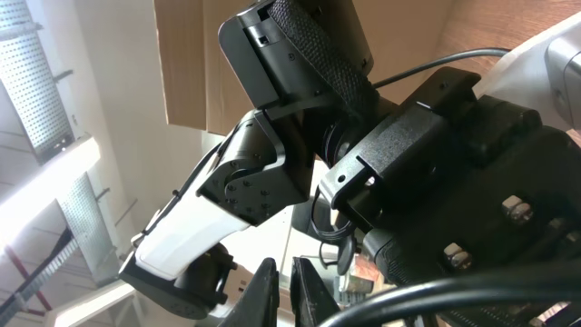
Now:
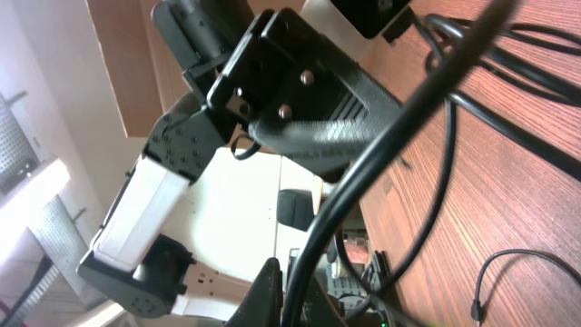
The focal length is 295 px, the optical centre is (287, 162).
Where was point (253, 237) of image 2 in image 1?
[265, 239]
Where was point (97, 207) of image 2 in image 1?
[119, 189]
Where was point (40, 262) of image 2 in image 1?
[62, 234]
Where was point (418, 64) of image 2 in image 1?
hidden
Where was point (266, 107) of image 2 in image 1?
moved
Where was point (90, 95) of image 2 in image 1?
[129, 80]
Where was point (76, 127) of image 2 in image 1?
[112, 109]
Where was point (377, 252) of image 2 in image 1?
hidden
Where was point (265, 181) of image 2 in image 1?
hidden
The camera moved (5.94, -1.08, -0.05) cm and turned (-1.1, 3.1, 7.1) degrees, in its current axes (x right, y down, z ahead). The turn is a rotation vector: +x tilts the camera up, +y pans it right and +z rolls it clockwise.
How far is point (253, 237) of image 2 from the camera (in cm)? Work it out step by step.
Match in image 1: (265, 239)
Lens distortion: small
Without the rotation = (265, 239) rotated by (1.1, -3.1, -7.1) degrees = (258, 236)
Disparity in x = 258 - 253 = 5 px, too small to triangulate
Estimated depth ≈ 319.6 cm
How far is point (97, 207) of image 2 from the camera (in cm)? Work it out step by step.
Match in image 1: (119, 189)
Lens distortion: small
Without the rotation = (119, 189) rotated by (1.1, -3.1, -7.1) degrees = (102, 206)
Disparity in x = 102 - 97 = 5 px, too small to triangulate
Estimated depth ≈ 268.1 cm
